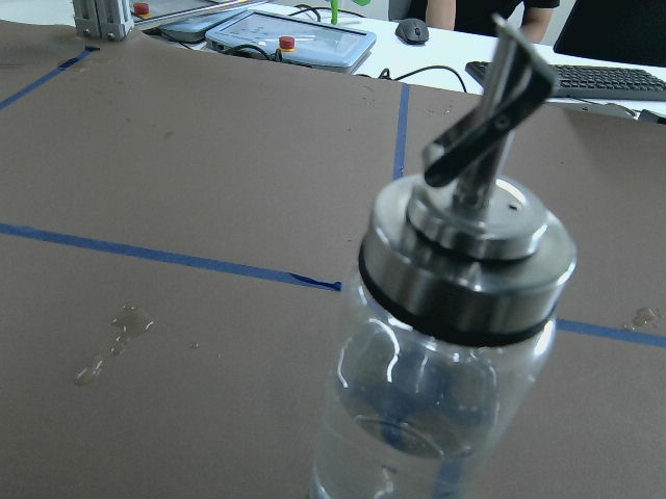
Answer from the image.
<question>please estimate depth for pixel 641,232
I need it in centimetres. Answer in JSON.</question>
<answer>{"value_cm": 43.1}</answer>
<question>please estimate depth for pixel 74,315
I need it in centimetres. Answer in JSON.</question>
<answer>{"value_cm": 29.0}</answer>
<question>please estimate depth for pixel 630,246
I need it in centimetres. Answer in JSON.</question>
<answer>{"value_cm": 41.0}</answer>
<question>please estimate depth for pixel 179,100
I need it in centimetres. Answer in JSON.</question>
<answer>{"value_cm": 52.9}</answer>
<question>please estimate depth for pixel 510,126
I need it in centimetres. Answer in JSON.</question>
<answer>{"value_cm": 10.0}</answer>
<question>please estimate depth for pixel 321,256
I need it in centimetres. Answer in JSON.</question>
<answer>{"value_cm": 35.7}</answer>
